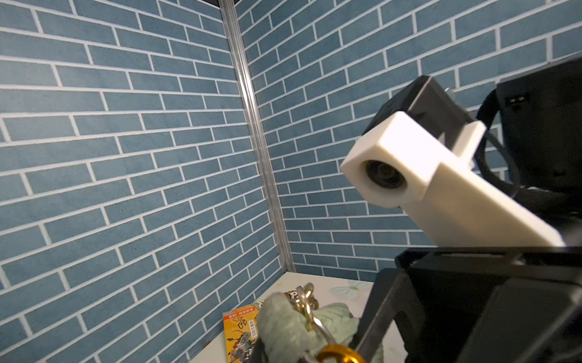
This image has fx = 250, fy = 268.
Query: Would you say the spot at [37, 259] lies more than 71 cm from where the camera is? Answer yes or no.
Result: No
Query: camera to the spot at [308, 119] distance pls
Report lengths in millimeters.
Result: 740
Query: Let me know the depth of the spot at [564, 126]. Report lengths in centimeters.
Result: 13.0
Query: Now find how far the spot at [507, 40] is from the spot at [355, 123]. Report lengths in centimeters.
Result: 30.3
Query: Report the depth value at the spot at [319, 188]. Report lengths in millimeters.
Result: 763
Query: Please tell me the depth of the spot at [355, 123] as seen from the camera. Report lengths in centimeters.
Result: 66.7
